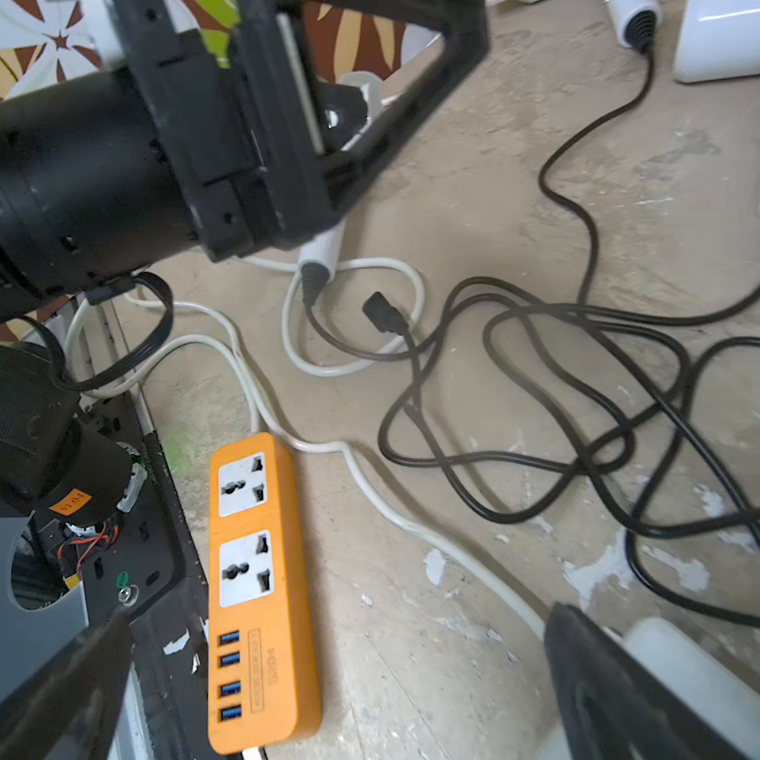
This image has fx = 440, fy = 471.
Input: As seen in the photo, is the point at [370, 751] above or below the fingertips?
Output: below
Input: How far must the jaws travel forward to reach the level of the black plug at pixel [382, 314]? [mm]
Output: 255 millimetres
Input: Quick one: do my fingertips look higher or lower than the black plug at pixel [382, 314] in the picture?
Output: lower
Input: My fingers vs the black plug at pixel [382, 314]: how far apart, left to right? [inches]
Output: 1.3 inches to the right
